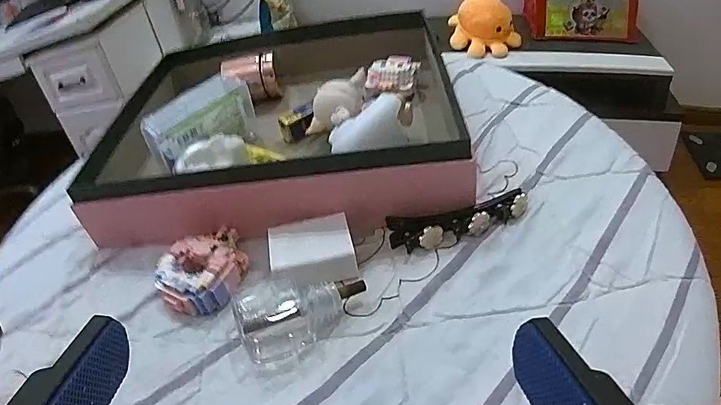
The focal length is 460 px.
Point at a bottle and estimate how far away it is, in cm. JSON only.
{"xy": [282, 318], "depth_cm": 24.5}
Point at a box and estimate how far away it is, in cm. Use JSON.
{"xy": [124, 193], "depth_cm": 29.6}
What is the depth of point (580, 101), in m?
1.057
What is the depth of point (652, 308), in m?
0.197
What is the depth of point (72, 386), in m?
0.079
